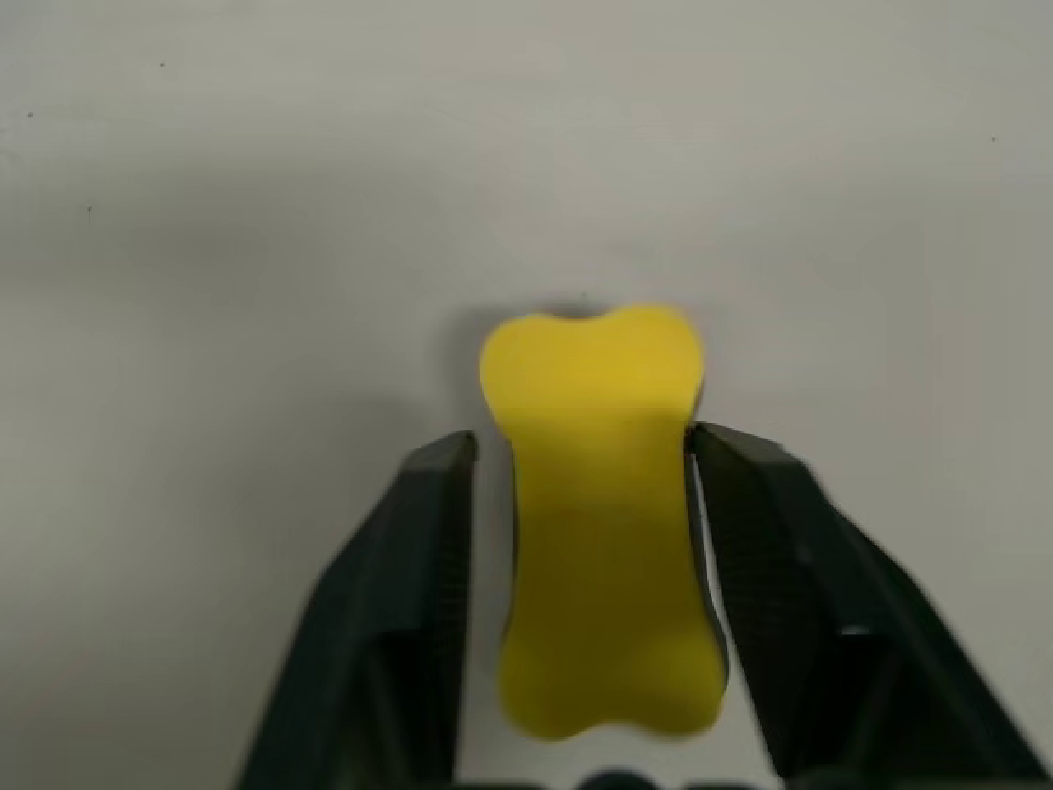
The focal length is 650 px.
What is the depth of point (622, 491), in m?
0.099
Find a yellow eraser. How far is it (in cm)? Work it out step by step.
Location: (612, 641)
Edges: (590, 317), (615, 721)
Apparent size = √((615 - 590)² + (721 - 317)²) = 405 px
True size ≈ 6.1 cm
Distance from the camera = focal length × true size / apparent size = 650 × 6.1 / 405 = 9.8 cm
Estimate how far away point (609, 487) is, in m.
0.099
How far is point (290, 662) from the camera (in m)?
0.063
